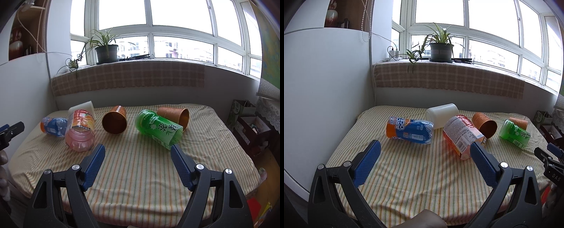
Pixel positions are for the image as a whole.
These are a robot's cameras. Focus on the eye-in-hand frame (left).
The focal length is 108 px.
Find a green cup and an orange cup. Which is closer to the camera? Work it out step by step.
Green cup: pixel (157, 128), depth ≈ 24.5 cm
Orange cup: pixel (115, 121), depth ≈ 33.0 cm
Depths: 24.5 < 33.0
Closer to the camera: green cup
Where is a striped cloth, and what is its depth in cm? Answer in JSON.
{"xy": [140, 171], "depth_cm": 20.1}
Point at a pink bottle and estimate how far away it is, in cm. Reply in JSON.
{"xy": [80, 130], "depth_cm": 22.0}
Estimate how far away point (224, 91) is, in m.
0.501
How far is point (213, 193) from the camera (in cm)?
12.7
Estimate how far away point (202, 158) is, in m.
0.203
